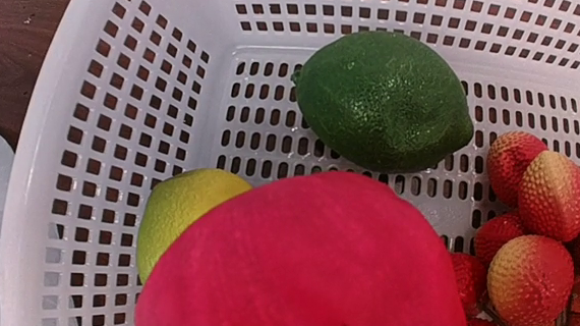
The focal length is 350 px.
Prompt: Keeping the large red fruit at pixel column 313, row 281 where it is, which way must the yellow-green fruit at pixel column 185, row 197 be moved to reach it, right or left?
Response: right

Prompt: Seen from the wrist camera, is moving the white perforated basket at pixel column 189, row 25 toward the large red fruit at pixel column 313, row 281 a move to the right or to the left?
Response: right

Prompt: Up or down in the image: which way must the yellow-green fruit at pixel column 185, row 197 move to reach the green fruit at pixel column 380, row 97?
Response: up

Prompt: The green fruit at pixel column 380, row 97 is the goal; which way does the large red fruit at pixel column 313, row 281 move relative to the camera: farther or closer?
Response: farther

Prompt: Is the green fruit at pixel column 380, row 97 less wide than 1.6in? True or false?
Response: False

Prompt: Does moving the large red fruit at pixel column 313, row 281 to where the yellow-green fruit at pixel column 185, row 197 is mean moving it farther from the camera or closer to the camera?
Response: farther

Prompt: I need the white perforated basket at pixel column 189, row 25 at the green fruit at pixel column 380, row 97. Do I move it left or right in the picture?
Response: right

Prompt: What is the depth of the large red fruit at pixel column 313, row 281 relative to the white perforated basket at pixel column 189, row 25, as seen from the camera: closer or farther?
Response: closer

